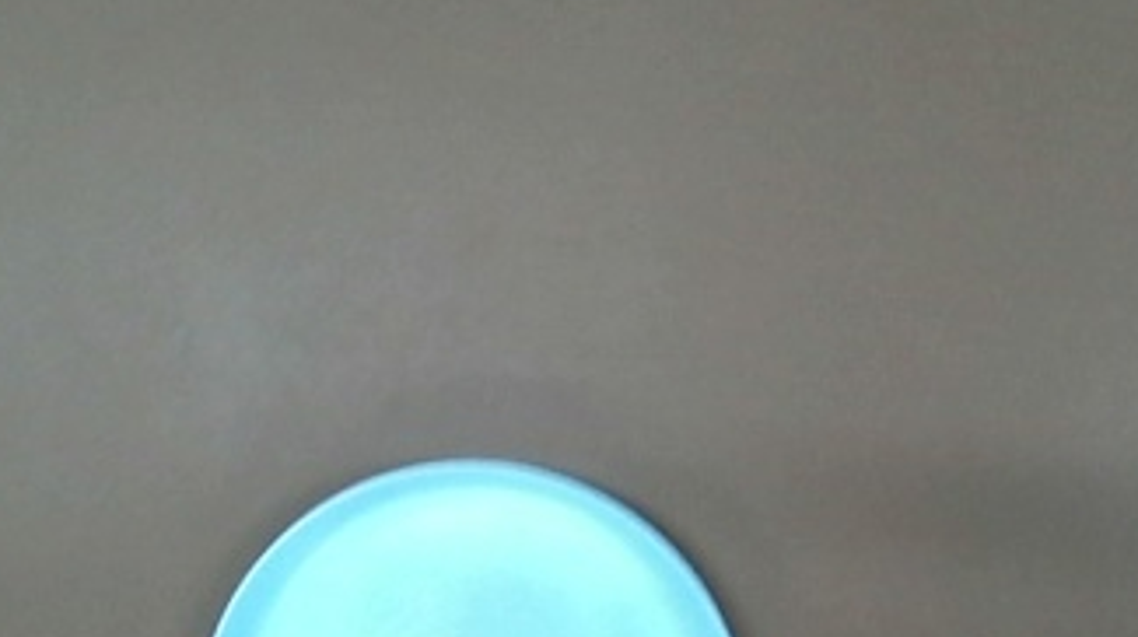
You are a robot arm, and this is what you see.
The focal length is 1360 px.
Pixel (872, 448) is zero millimetres above the tabletop.
